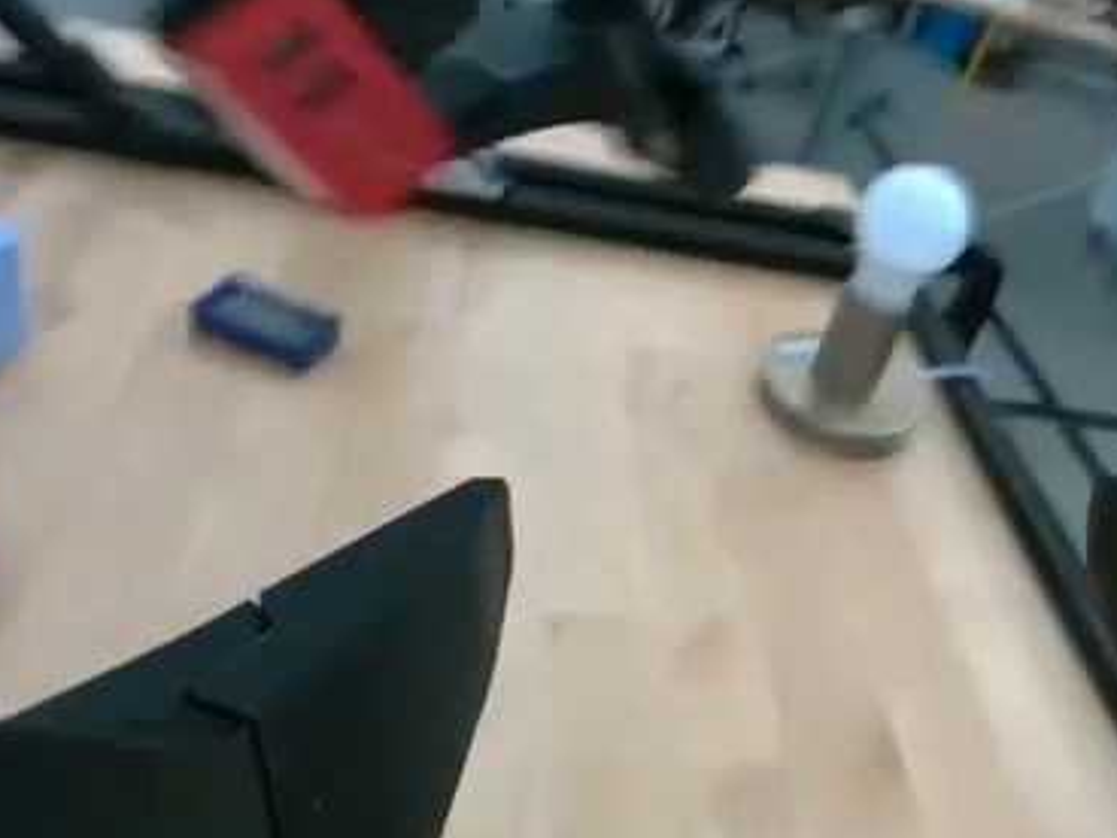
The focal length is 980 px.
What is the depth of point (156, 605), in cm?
35.8
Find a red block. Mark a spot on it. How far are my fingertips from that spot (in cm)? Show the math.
Where the fingertips would meet: at (797, 513), depth: about 10.9 cm
Red block: at (311, 89), depth: about 19.5 cm
Ahead = object depth - fingertip depth = 19.5 - 10.9 = 8.6 cm
Right of the fingertips: about -8.9 cm
Down from the fingertips: about -7.0 cm
Total distance = sqrt(ahead^2 + right^2 + down^2) = sqrt(8.6^2 + (-8.9)^2 + (-7.0)^2) = 14.2 cm
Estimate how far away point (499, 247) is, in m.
0.621
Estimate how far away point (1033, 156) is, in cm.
392.4
